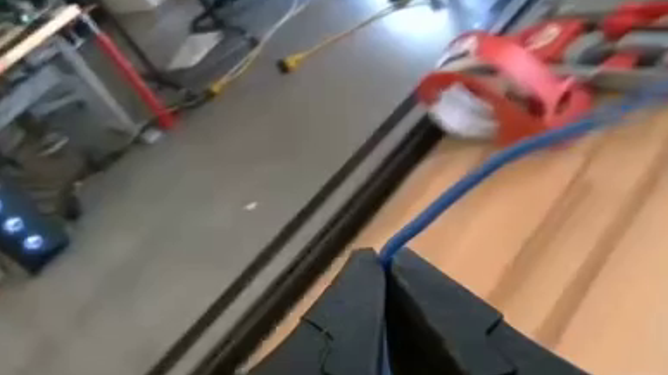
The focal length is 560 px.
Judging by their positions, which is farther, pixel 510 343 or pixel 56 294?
pixel 56 294

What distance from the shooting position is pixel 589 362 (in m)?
0.34

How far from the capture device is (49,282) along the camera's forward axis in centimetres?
241.0

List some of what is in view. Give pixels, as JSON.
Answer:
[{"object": "single strand", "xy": [458, 190]}]

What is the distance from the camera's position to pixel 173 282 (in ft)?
6.64

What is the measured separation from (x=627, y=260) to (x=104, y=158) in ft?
10.55

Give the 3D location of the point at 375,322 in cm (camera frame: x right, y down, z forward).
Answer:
(0.5, 1.8, 7.4)

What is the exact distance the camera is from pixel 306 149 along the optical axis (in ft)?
7.62

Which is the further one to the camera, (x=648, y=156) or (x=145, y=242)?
(x=145, y=242)

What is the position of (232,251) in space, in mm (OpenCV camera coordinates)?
(-369, 231, 2011)

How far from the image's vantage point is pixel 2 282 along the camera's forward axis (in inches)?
101.24

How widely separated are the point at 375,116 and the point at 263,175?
520 mm

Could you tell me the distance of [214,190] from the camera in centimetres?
239.7

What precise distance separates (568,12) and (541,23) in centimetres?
2.8

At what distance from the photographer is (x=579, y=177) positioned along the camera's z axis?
1.426ft

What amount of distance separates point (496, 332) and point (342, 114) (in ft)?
7.70

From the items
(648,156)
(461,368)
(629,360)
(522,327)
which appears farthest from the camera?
(648,156)

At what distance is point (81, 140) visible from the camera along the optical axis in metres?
3.31
